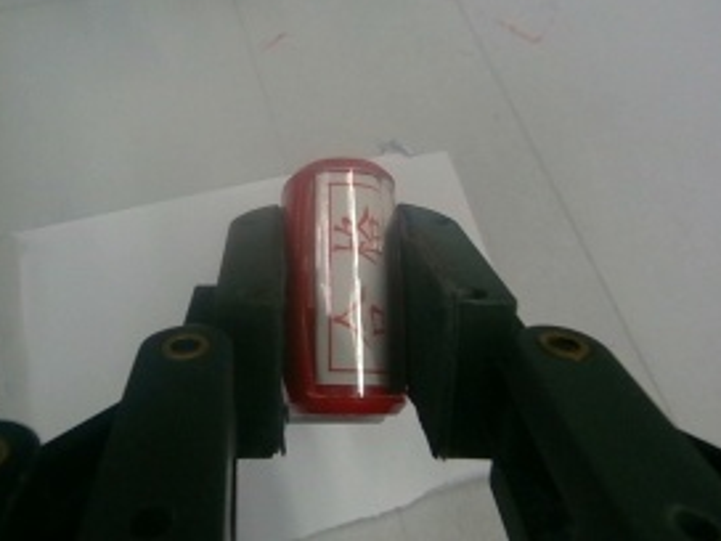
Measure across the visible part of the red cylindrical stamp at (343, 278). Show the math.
Actual span ≈ 4.0 cm
Endpoints: (342, 160), (346, 417)
Span in the image = √((346 − 342)² + (417 − 160)²) = 257 px
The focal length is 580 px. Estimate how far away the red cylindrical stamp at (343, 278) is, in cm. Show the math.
Depth = focal length × actual span ÷ span in the image = 580 × 4.0 ÷ 257 = 9.0 cm
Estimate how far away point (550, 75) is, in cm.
22.8
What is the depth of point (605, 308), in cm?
18.9
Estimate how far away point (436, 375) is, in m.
0.076
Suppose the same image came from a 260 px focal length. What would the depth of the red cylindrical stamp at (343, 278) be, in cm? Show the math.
Depth = focal length × actual span ÷ span in the image = 260 × 4.0 ÷ 257 = 4.0 cm
